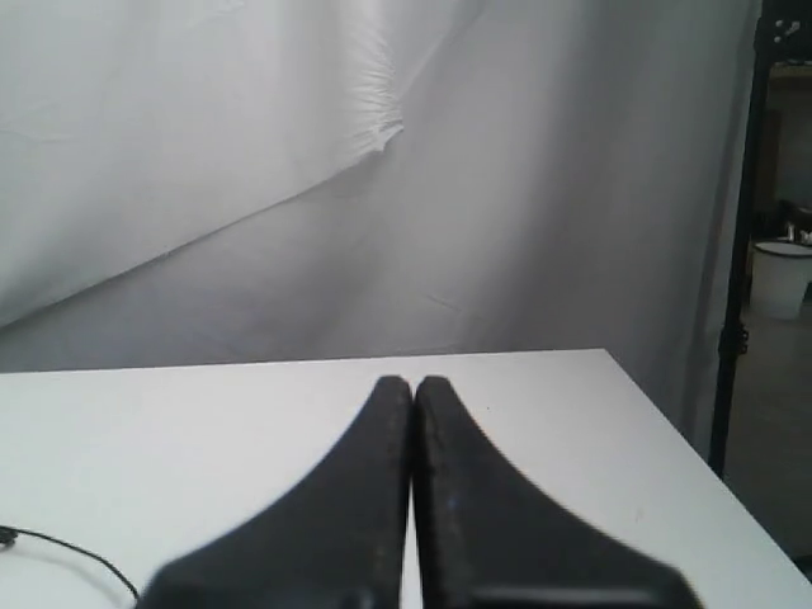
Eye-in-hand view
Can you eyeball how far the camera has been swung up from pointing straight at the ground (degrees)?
72°
